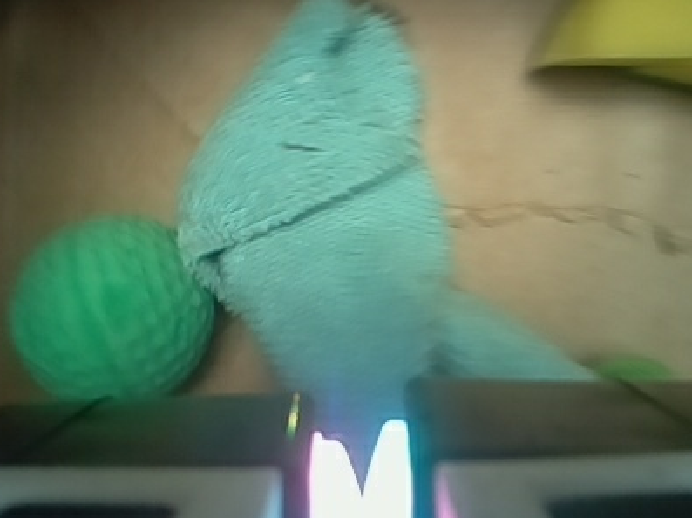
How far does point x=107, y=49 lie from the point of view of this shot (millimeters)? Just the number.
139
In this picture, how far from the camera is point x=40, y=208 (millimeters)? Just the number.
144
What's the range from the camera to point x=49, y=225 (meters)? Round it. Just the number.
0.14
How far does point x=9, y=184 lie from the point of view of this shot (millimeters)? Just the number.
142
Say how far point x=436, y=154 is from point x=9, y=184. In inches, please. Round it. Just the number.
4
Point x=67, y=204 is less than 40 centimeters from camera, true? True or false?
true
